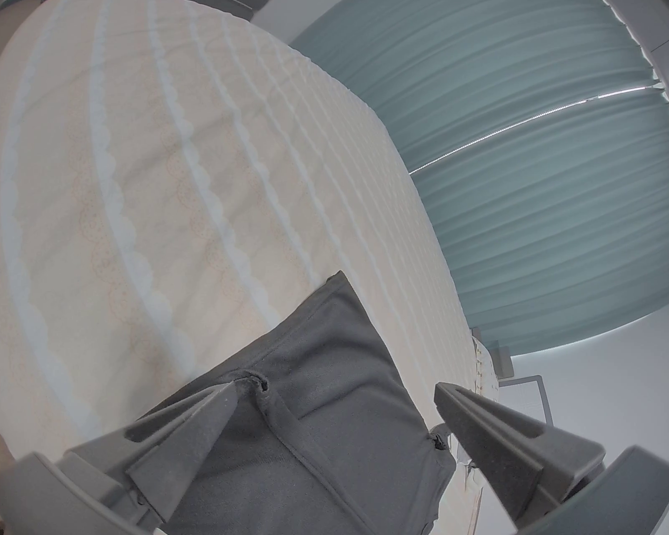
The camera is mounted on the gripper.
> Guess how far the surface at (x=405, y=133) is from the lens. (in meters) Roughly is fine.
approx. 1.35m
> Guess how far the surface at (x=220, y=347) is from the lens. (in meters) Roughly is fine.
approx. 0.14m
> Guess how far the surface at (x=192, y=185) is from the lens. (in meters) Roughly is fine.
approx. 0.16m
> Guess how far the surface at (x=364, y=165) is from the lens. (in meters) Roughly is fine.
approx. 0.52m
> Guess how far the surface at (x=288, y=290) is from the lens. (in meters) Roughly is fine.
approx. 0.21m
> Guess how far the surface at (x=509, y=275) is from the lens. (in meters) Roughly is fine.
approx. 1.34m
